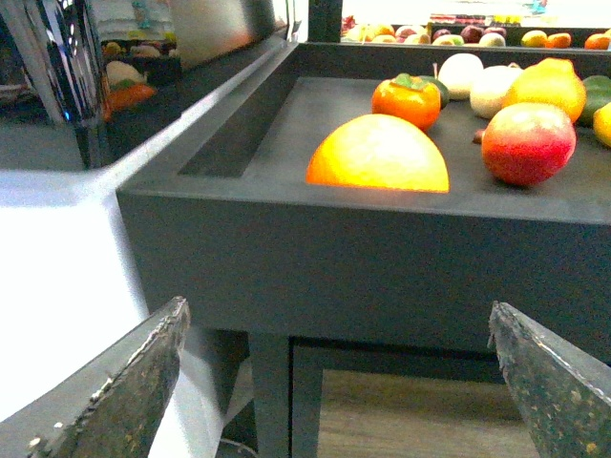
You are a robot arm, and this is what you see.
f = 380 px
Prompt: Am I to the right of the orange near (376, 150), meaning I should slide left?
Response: no

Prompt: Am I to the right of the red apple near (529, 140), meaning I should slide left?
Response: no

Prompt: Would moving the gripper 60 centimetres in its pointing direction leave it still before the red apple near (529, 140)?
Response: no

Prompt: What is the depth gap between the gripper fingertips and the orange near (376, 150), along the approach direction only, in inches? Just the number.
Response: 5.8

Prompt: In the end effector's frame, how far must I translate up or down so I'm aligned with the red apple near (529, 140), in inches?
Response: down: 0.9

